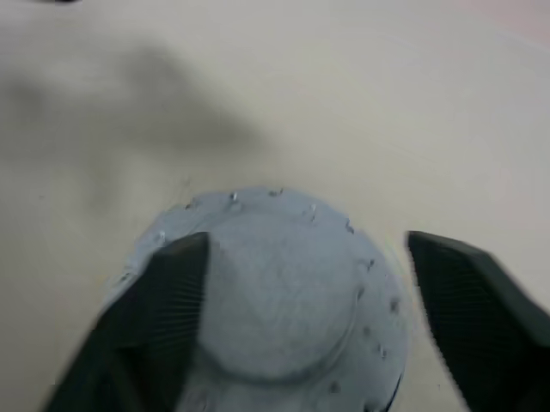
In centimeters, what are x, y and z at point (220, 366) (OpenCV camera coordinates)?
(-1.3, 4.1, 8.6)

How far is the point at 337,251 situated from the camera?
0.330 ft

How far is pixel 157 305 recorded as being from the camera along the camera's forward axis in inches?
2.60

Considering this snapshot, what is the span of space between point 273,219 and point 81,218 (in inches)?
3.42

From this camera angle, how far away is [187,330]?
8.2cm

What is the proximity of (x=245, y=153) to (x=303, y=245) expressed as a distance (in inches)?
3.64

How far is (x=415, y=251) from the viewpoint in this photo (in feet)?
0.330

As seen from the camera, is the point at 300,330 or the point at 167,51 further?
the point at 167,51

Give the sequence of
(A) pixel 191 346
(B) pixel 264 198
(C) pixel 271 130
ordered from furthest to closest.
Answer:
(C) pixel 271 130, (B) pixel 264 198, (A) pixel 191 346

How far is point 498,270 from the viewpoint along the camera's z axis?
0.072 metres

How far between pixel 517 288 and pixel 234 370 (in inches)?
2.60

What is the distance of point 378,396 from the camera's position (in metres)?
0.082

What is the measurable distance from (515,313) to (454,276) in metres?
0.018

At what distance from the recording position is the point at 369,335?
8.8cm

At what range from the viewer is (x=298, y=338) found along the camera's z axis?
0.284 ft

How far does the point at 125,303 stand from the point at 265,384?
4.0 centimetres

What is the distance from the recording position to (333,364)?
0.085 m

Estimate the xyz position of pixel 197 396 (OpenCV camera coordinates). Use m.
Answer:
(-0.018, 0.047, 0.083)

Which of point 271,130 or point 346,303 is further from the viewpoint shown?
point 271,130

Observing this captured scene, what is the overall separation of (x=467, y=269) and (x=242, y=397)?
0.198ft

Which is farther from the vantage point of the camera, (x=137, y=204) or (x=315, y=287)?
(x=137, y=204)

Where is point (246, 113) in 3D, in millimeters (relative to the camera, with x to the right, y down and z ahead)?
(-14, -54, 200)

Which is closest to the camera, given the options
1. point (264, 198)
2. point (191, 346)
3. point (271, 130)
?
point (191, 346)
